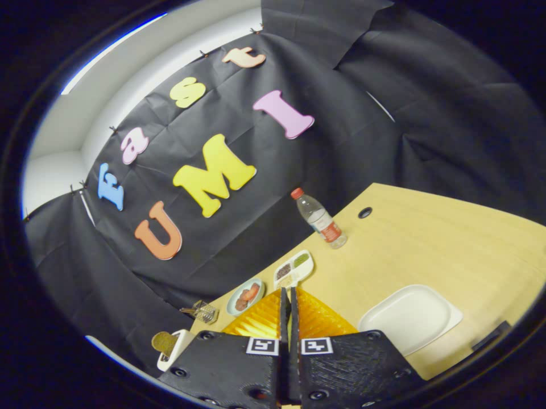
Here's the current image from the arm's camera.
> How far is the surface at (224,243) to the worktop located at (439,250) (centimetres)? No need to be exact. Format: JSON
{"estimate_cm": 86}
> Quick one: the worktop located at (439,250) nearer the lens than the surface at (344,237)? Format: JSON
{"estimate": true}
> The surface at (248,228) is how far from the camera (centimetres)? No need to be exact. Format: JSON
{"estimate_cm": 87}
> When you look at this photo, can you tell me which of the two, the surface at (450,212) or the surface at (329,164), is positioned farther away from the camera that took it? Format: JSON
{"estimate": "surface at (329,164)"}
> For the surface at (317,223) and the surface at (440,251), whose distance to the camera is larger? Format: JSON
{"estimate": "surface at (317,223)"}
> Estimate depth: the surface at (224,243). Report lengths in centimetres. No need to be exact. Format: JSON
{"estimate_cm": 88}
